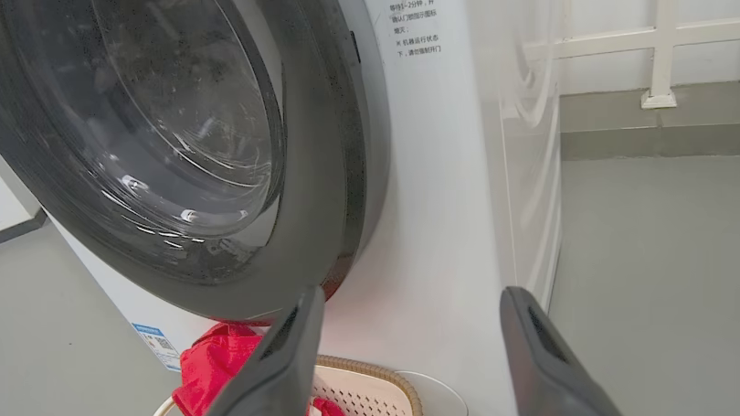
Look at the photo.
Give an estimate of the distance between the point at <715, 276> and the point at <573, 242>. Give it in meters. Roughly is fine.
~0.22m
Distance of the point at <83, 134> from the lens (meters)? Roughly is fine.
0.50m, roughly.
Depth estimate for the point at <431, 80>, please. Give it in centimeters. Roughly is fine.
Depth: 29cm.
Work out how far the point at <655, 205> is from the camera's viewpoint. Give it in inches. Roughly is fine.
About 33in from the camera.
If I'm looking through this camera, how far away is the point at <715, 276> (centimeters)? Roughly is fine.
Around 65cm.
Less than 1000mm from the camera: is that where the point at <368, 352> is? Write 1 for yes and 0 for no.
1
